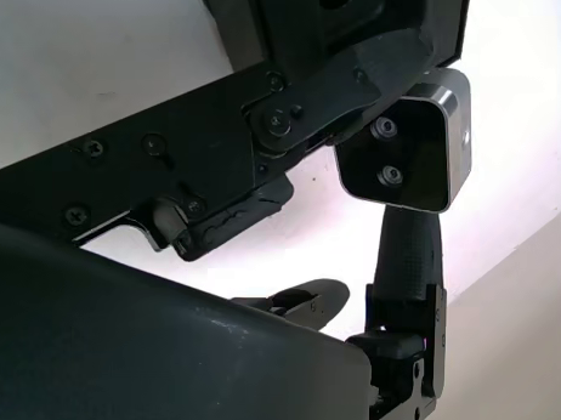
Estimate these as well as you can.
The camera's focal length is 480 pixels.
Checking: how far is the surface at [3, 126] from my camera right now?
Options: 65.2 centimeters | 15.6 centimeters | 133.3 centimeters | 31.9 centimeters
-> 15.6 centimeters
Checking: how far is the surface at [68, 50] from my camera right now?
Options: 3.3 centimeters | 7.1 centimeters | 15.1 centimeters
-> 15.1 centimeters
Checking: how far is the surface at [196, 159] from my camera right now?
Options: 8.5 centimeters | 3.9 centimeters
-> 8.5 centimeters
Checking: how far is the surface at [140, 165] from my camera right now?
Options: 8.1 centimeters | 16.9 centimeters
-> 8.1 centimeters
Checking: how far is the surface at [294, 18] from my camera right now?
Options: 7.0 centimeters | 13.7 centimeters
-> 13.7 centimeters
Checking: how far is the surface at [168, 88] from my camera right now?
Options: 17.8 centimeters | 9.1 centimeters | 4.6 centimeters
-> 17.8 centimeters
